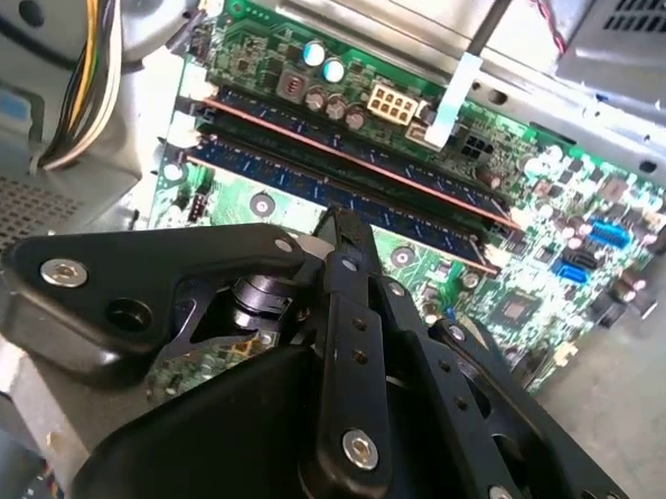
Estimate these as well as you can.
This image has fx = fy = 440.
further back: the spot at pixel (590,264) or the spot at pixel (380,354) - the spot at pixel (590,264)
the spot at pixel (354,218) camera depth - 14.8cm
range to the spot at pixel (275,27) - 17.6cm
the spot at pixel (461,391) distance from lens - 8.5cm
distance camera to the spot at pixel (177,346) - 9.2cm
